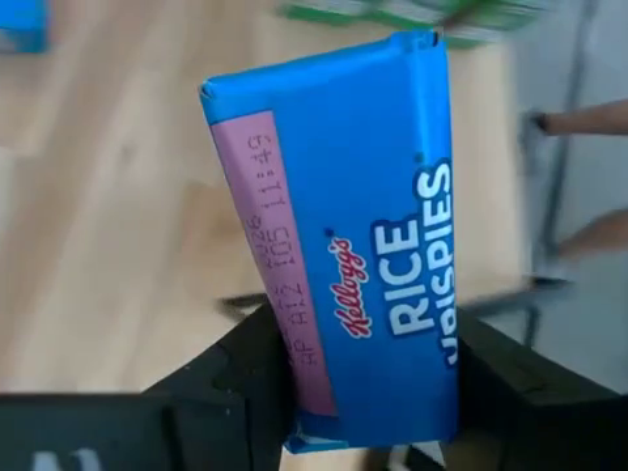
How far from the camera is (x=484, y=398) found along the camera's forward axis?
68 mm

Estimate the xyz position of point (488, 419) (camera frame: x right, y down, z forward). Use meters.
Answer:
(0.028, 0.029, 0.067)

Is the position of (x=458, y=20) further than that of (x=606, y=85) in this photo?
No

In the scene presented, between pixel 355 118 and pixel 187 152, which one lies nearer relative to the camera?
pixel 355 118

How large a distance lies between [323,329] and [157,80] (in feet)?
1.07

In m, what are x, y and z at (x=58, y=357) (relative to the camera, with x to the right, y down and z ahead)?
(-0.189, 0.090, 0.311)

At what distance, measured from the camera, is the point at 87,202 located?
319mm

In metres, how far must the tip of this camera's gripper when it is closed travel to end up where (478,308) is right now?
0.20

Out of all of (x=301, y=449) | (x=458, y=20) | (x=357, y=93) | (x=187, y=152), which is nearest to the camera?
(x=357, y=93)

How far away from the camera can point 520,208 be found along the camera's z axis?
12.63 inches

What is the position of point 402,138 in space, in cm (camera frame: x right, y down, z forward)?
(1.3, -1.4, 6.2)

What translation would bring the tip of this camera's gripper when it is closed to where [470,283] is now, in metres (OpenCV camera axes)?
(0.098, 0.014, 0.184)

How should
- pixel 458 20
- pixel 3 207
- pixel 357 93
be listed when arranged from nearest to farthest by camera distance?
pixel 357 93 → pixel 458 20 → pixel 3 207

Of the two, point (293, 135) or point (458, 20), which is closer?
point (293, 135)

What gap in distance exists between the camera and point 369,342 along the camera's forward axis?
2.93 inches

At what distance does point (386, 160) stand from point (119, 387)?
0.34 m

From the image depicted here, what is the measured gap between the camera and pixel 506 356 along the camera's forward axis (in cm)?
7.1

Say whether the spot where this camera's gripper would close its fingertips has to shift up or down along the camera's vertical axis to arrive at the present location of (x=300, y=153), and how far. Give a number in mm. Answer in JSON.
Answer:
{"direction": "up", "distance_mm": 31}

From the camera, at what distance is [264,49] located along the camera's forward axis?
0.23 m

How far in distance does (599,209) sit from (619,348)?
656 mm

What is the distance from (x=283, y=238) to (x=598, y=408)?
0.154ft

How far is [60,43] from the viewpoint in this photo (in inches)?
12.24

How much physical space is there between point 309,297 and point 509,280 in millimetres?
277

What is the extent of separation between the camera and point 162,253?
343 mm

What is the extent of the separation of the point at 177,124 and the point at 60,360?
0.20m

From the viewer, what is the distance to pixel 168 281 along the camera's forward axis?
1.132 feet

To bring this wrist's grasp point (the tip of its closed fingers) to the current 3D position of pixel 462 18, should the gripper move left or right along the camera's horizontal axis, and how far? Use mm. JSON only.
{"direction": "right", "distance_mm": 77}
